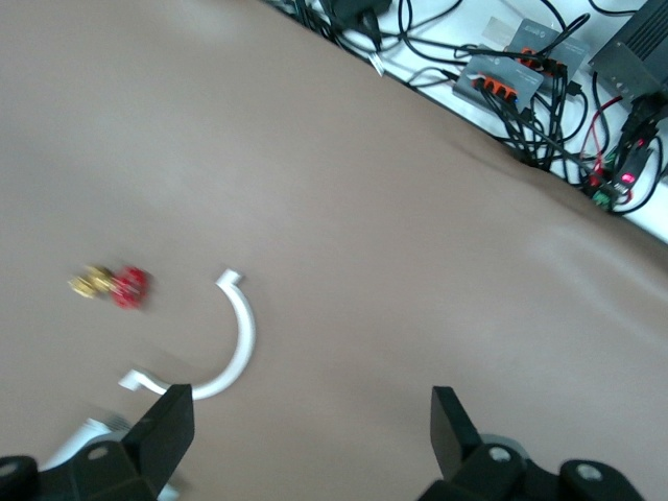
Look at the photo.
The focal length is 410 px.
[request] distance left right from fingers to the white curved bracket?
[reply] left 24.1 centimeters
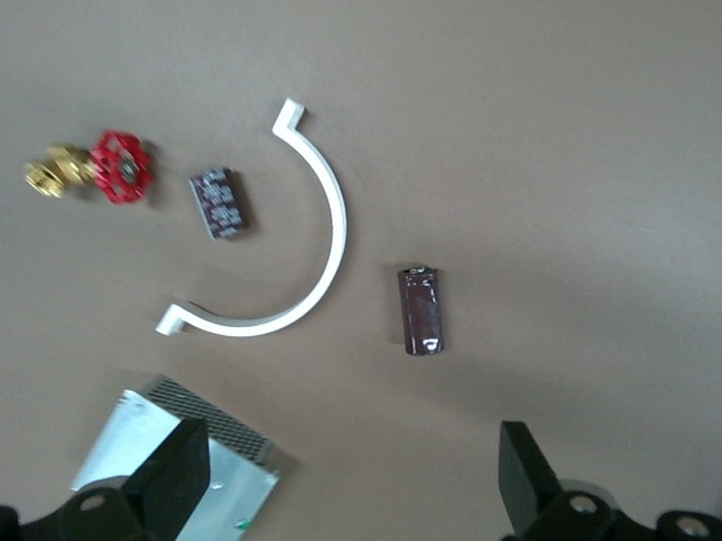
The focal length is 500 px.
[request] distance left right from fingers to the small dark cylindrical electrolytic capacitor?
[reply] right 3.2 centimeters
